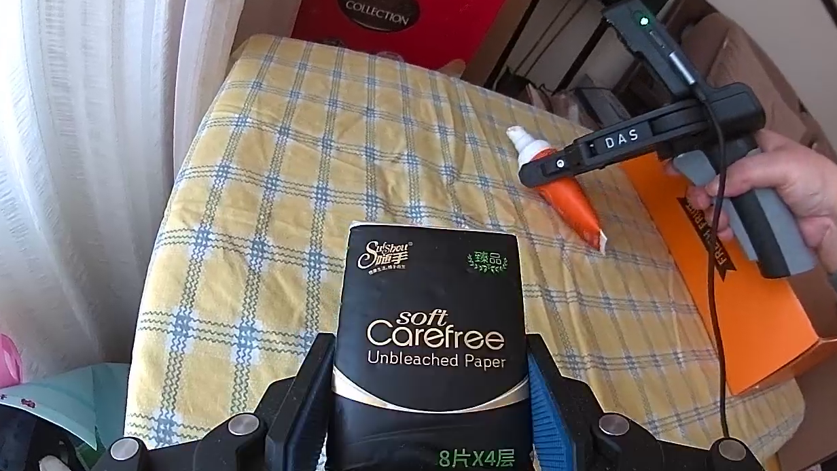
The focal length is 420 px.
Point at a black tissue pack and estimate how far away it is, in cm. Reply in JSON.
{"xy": [429, 368], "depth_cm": 9.9}
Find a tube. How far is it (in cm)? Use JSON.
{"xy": [564, 193], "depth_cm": 29.5}
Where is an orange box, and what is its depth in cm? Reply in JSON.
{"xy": [779, 327], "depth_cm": 23.5}
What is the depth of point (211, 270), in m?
0.17
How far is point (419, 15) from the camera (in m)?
0.53
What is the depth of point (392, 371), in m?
0.10
